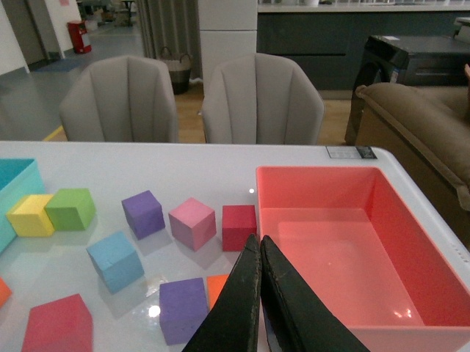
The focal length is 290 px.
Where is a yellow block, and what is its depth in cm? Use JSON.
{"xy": [28, 218], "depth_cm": 53.7}
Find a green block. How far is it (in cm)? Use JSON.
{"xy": [70, 210], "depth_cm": 54.9}
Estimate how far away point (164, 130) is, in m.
1.10
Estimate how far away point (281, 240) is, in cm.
55.6
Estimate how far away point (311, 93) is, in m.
0.99
